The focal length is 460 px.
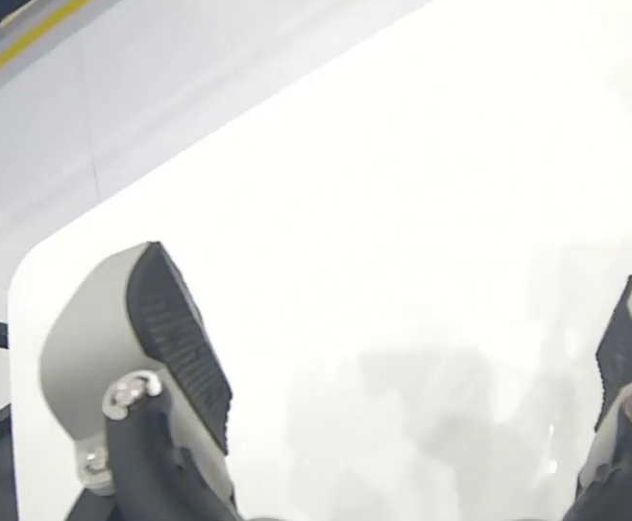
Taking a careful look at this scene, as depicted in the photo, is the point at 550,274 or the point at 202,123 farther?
the point at 202,123

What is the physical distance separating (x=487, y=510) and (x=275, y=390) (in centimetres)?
10.9

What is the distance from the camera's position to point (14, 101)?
1.842m

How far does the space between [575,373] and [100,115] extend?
5.547 ft

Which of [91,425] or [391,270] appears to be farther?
[391,270]

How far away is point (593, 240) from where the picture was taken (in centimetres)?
18.3

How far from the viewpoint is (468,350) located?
19.2 centimetres

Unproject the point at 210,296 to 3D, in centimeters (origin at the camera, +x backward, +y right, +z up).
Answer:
(-26.2, -5.6, -2.0)

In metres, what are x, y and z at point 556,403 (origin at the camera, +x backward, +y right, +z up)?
(-0.170, 0.095, -0.058)

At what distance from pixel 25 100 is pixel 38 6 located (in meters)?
0.548

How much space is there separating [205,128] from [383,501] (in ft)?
4.218

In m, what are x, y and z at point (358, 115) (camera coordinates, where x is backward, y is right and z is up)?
(-0.259, 0.024, 0.082)

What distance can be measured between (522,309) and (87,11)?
7.108 ft

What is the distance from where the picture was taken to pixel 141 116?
1481mm

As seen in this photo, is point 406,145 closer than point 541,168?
No

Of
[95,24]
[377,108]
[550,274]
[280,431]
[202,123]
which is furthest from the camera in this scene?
[95,24]

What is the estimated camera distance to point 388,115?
0.821 feet

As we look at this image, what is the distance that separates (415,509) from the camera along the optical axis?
18.1 centimetres

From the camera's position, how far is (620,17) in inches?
8.24

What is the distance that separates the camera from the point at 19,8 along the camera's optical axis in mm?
2047

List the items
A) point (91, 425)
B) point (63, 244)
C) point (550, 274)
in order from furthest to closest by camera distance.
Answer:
point (63, 244) > point (550, 274) > point (91, 425)

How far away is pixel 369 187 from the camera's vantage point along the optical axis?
241 mm

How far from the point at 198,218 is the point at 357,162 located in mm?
102
